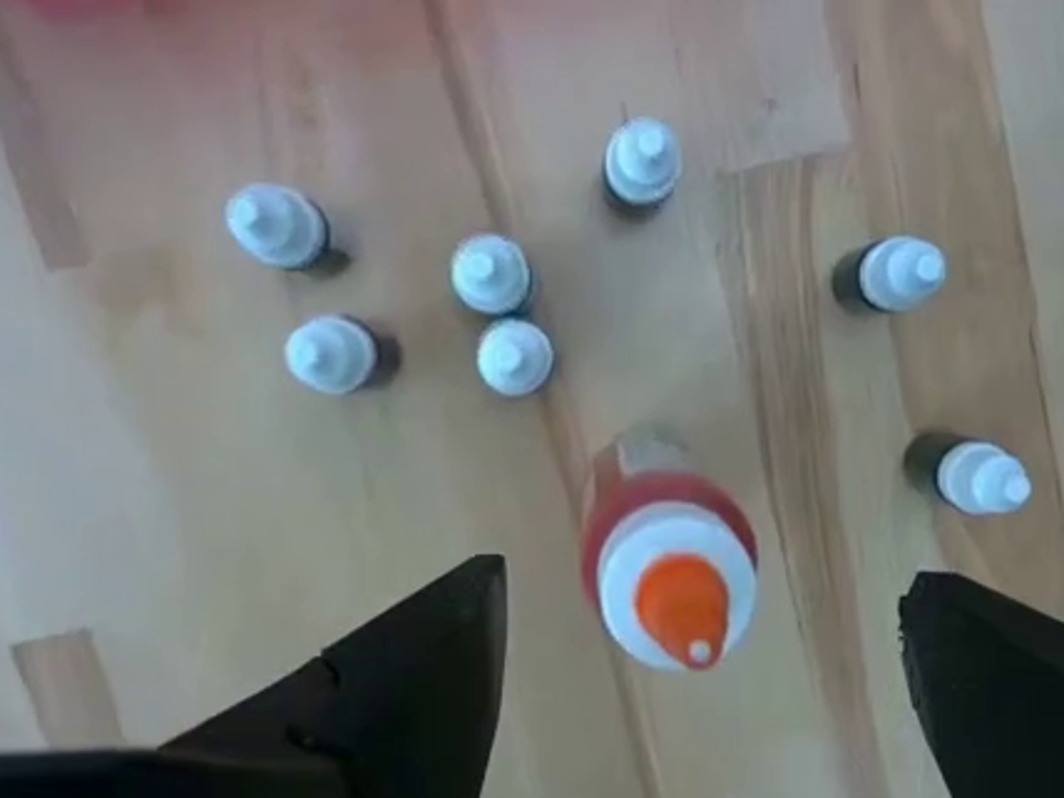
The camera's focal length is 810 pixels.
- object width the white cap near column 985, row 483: 0.9 inches
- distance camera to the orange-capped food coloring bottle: 5.3 inches
